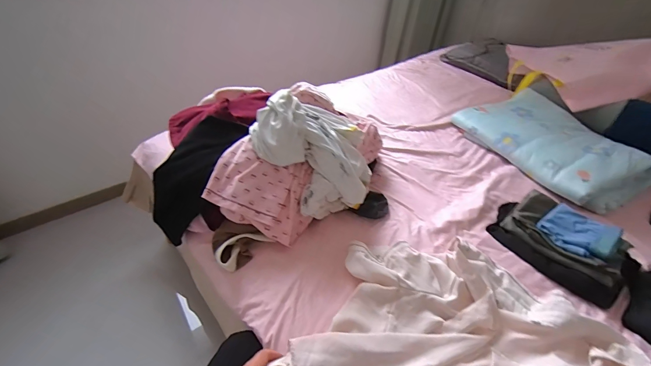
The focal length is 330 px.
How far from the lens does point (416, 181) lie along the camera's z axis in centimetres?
95.6

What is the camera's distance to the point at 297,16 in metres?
1.788

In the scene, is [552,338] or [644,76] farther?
[644,76]

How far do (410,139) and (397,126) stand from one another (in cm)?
8.2

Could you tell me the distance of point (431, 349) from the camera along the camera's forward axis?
573 millimetres

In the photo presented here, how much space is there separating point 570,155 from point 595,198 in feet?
0.454

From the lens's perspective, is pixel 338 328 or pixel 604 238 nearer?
pixel 338 328

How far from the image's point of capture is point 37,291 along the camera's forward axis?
1.217 m

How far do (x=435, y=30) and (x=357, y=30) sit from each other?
0.569 m

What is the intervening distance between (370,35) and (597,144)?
4.677ft

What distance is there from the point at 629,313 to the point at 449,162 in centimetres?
53.2

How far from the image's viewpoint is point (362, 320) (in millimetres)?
619

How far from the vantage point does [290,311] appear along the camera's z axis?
0.630m

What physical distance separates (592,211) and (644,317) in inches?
13.15

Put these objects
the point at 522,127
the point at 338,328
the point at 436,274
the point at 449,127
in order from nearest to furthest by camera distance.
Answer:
the point at 338,328, the point at 436,274, the point at 522,127, the point at 449,127

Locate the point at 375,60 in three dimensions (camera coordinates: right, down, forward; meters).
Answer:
(0.328, -0.795, 2.143)

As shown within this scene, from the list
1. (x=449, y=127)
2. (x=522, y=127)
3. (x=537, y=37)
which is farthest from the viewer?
(x=537, y=37)

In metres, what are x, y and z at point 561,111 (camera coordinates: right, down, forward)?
(0.846, -0.256, 1.178)

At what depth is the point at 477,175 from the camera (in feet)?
3.296

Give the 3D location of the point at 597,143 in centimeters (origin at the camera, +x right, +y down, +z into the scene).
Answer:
(83.8, -12.3, 101.4)

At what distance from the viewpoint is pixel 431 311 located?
0.630 meters

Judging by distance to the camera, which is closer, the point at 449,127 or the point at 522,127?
the point at 522,127

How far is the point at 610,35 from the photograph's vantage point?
1589 millimetres
